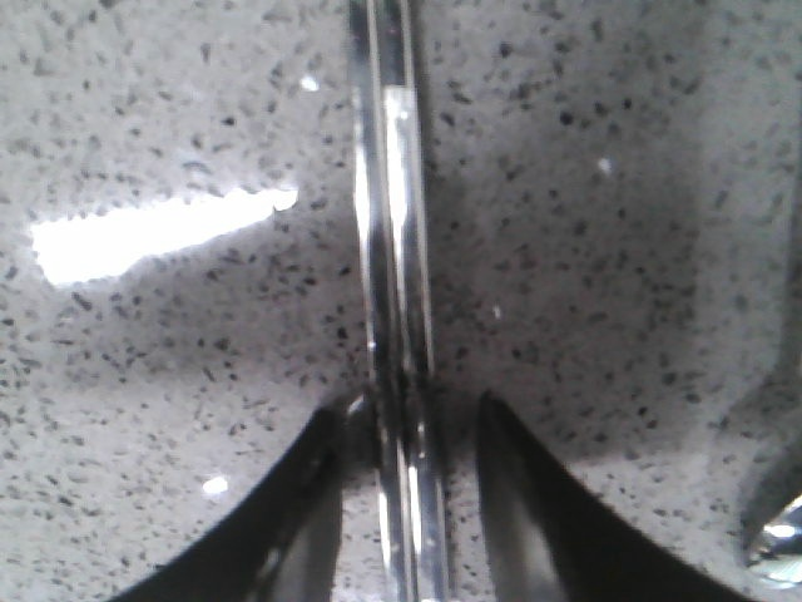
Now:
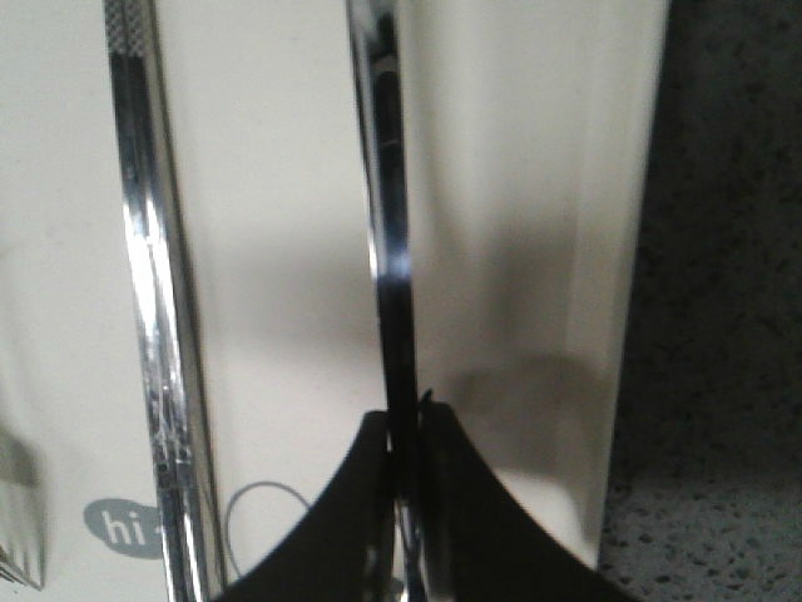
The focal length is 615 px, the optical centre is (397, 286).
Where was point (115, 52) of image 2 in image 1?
out of view
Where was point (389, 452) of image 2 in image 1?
on the gripper
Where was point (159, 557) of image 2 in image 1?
out of view
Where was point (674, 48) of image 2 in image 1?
out of view
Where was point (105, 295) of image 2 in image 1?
out of view
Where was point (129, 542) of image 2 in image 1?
out of view
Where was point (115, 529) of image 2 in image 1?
out of view
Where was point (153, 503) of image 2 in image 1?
out of view
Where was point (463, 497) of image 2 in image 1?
on the gripper
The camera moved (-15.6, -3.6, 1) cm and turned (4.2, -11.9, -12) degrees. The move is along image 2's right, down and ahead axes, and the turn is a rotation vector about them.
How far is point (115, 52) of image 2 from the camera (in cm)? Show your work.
In image 1: out of view, so can't triangulate
Estimated depth ≈ 12.3 cm
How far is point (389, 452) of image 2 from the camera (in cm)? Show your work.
In image 1: it moves with the camera, so can't triangulate
Estimated depth ≈ 9.5 cm
